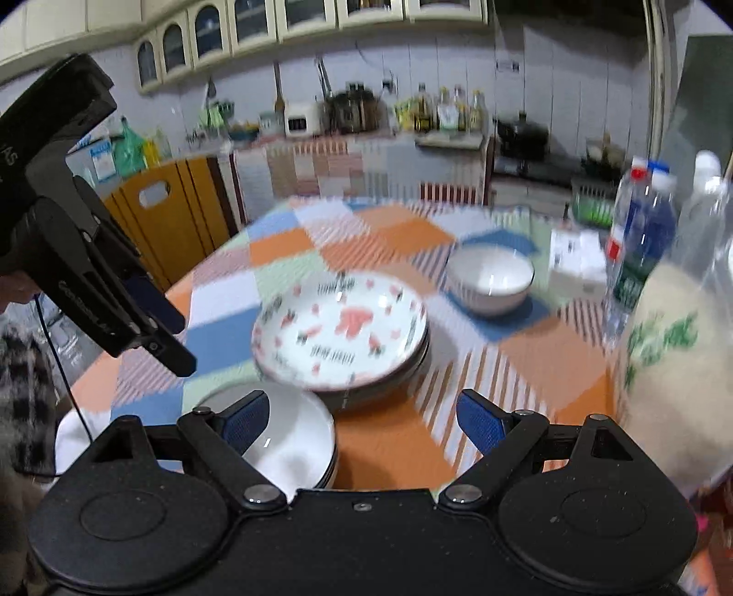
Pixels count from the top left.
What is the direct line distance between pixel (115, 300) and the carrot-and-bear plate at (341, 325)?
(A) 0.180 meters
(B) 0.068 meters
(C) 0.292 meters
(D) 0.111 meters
C
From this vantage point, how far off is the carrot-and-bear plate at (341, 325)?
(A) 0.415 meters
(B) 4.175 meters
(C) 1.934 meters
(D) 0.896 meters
A
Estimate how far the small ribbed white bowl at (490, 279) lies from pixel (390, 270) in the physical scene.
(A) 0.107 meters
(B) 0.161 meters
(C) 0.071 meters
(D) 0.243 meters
B
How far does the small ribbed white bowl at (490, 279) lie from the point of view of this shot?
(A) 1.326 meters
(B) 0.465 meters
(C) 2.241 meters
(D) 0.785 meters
B
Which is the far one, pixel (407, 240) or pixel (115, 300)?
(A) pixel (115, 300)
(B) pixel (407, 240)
B
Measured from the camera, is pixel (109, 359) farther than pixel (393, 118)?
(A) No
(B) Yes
A
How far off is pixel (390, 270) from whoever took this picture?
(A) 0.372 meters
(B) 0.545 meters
B
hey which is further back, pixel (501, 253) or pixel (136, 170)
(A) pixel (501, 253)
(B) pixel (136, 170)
B
